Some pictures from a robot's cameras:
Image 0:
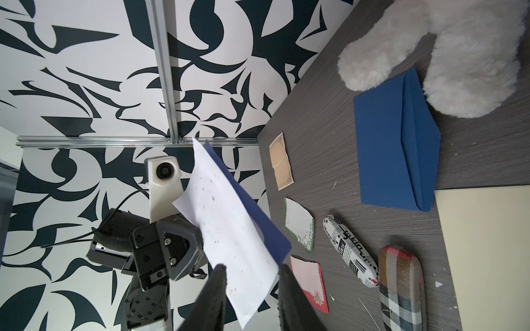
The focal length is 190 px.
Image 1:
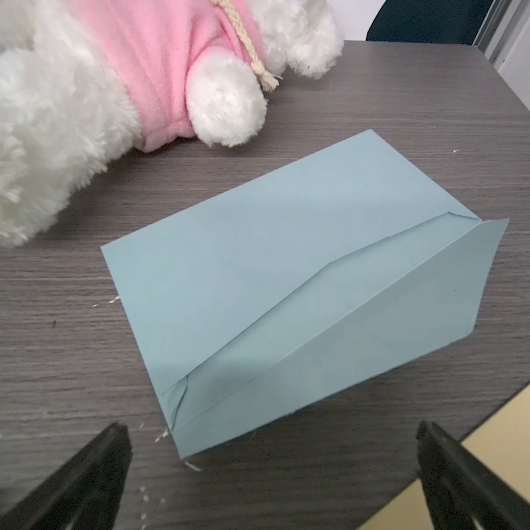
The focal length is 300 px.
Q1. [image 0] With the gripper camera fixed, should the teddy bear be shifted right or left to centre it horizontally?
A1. Left

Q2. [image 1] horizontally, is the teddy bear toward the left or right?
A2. Left

